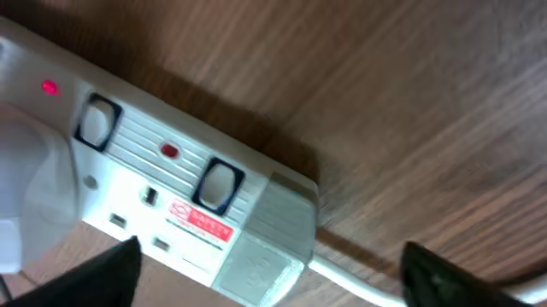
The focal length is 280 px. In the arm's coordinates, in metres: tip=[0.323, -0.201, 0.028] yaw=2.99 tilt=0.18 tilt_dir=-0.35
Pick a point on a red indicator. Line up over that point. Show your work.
Red indicator: pixel (49, 89)
Going straight down, the gripper lands at: (277, 227)
Error right in the picture ≈ -0.092 m
Error up in the picture ≈ 0.051 m
Picture right, in the arm's axes = (cos(yaw), sin(yaw)) = (cos(2.99), sin(2.99)) = (-0.989, 0.151)
Picture up, in the arm's axes = (-sin(yaw), cos(yaw)) = (-0.151, -0.989)
Move = error right * picture right + error up * picture up = -0.092 * (-0.989, 0.151) + 0.051 * (-0.151, -0.989) = (0.083, -0.064) m
New position = tip + move = (0.323, -0.201) + (0.083, -0.064) = (0.406, -0.265) m
Distance to move = sqrt(0.083^2 + (-0.064)^2) = 0.105 m
Lined up before moving (within 0.02 m)? 0.105 >= 0.02, so no
